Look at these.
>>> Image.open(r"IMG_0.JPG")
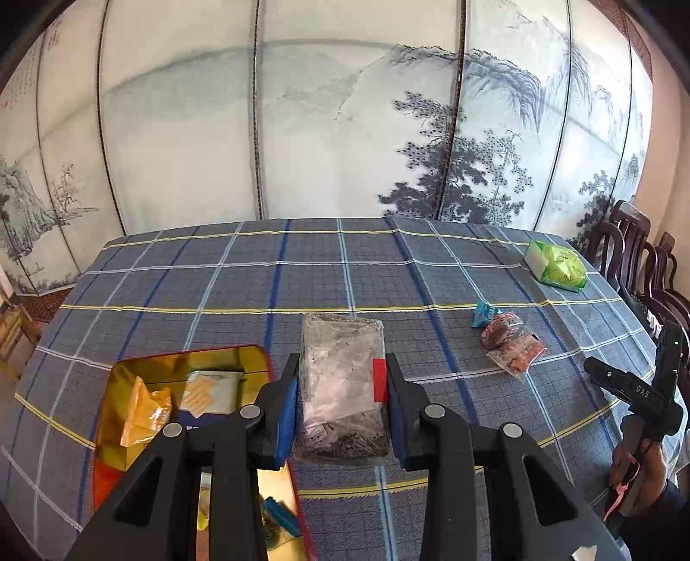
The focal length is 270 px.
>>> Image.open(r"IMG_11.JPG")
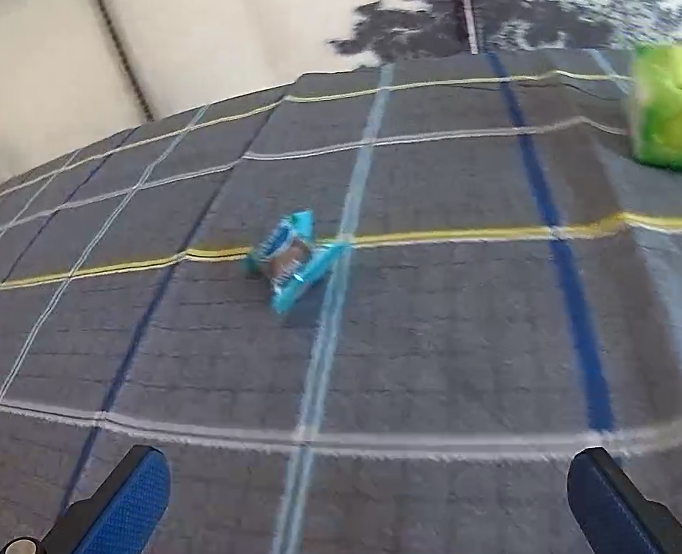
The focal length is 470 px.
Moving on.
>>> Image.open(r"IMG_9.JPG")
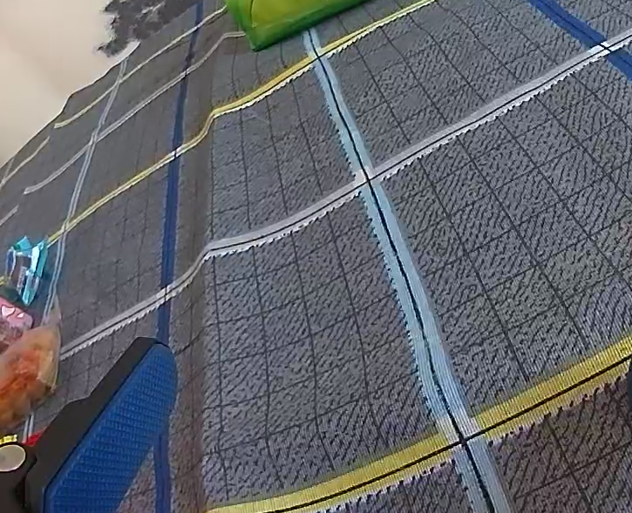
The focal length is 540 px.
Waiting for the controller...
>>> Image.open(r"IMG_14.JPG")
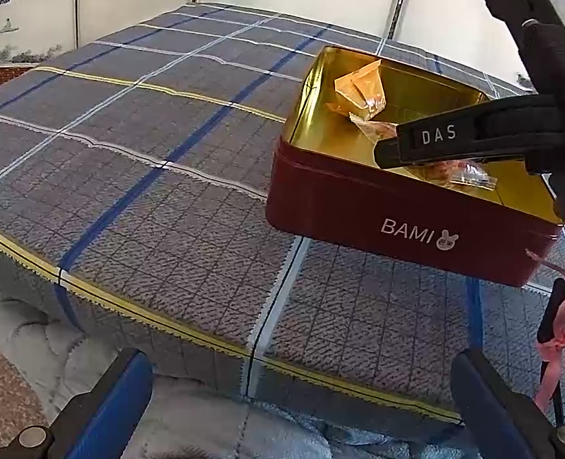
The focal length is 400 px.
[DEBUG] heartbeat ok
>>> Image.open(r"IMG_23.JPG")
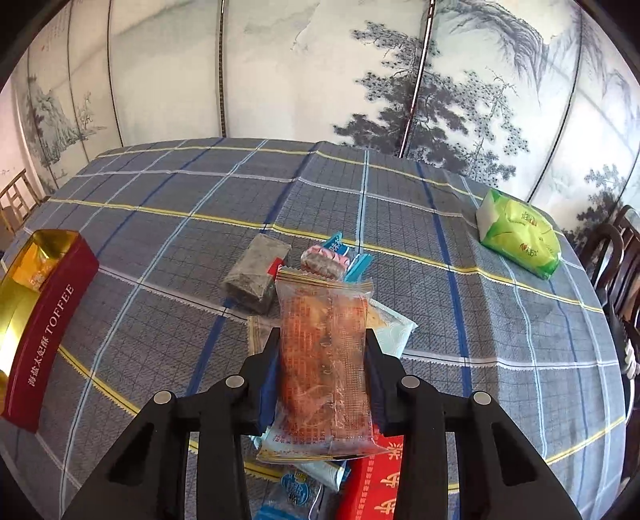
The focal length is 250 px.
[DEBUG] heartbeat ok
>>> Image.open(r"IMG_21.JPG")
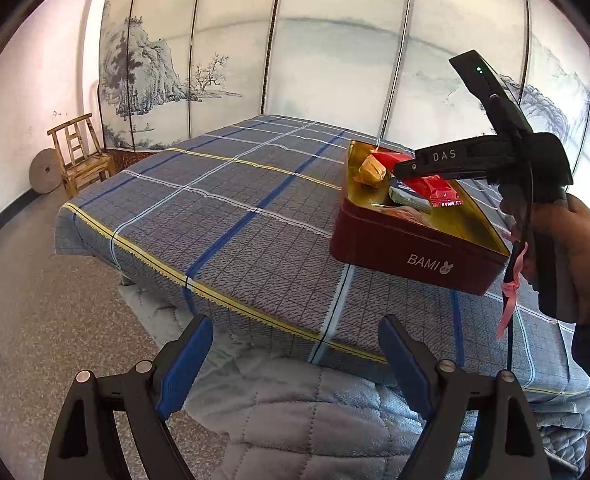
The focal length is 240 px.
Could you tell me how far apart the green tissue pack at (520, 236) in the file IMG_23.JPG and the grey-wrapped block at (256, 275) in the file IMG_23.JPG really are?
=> 12.8 inches
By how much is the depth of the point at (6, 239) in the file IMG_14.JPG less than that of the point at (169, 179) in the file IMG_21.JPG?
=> 3.9 inches
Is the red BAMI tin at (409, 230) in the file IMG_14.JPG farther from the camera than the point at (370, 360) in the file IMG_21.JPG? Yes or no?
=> Yes
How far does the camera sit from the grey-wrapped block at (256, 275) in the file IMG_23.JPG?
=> 7.5 inches
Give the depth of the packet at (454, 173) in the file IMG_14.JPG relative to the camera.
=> 9.2 inches
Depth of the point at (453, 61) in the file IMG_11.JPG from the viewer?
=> 16.9 inches
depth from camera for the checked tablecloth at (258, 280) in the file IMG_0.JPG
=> 15.3 inches
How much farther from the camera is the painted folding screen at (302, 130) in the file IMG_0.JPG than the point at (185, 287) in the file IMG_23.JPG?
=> 13.9 inches
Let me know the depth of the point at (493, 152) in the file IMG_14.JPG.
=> 5.5 inches
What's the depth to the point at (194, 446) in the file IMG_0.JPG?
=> 2.5 inches
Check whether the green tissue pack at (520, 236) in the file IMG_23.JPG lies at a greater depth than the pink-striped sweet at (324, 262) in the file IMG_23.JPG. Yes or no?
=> Yes
